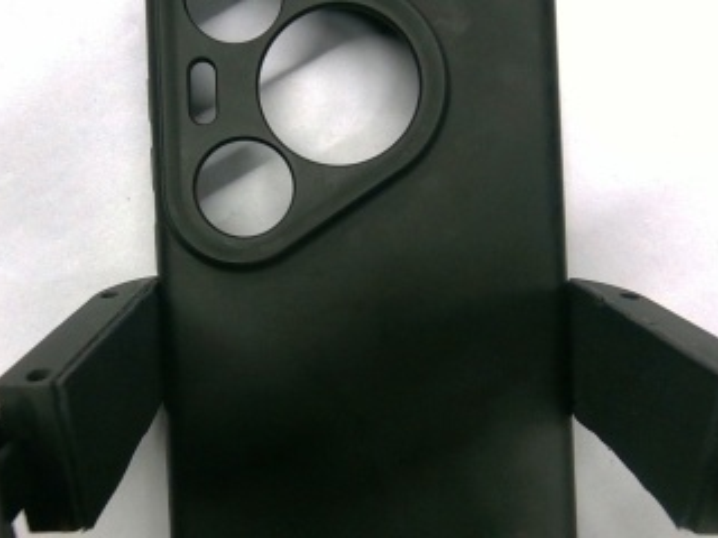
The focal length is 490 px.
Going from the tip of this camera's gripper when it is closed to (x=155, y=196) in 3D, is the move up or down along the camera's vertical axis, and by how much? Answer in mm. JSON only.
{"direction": "up", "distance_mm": 20}

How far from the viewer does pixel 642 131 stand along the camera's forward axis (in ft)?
0.355

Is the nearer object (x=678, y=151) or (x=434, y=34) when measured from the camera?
(x=434, y=34)

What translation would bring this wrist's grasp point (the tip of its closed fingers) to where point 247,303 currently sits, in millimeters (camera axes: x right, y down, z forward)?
(-20, -2, -31)

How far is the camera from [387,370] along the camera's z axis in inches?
3.35

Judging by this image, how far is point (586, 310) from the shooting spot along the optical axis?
8.4 centimetres

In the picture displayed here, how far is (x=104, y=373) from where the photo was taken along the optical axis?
6.4 centimetres

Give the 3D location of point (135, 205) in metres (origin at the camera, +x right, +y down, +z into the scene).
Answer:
(-0.047, -0.013, 0.098)

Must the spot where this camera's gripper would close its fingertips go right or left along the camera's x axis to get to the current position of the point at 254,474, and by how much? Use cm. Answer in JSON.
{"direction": "left", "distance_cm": 1.9}

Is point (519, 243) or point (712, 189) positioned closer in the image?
point (519, 243)

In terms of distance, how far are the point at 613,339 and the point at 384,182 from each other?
4.4 cm

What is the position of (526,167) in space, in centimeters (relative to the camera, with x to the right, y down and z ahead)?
(2.9, -1.8, 8.6)

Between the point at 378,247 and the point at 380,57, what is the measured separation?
0.044 m

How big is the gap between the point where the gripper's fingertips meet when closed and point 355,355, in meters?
0.030

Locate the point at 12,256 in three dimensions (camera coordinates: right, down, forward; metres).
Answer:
(-0.072, -0.003, 0.095)

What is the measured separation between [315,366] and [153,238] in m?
0.044

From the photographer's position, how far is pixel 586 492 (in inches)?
4.17

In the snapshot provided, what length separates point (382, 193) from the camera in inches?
3.29

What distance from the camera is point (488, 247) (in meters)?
0.086

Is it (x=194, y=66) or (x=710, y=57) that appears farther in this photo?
(x=710, y=57)

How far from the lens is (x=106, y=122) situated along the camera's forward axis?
0.320ft

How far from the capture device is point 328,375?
8.4 centimetres

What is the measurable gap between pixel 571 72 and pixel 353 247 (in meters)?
0.064

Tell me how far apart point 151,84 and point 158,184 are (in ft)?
0.061

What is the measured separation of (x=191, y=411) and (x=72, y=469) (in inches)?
1.03
